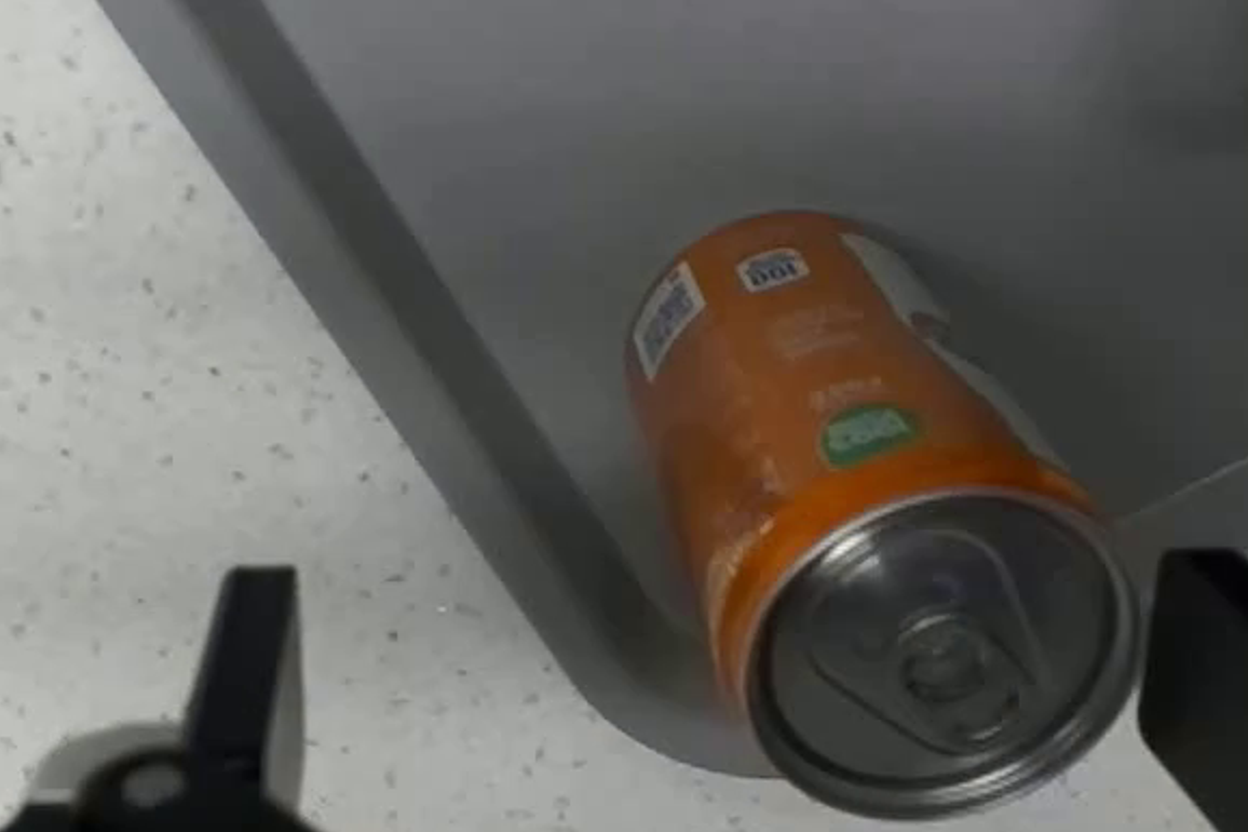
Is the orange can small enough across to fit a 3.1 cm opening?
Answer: Nope.
